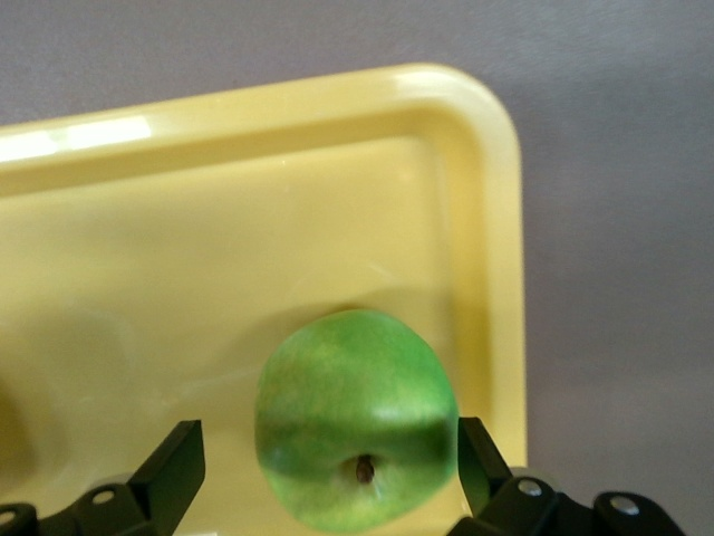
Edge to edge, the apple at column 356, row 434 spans 72 mm.
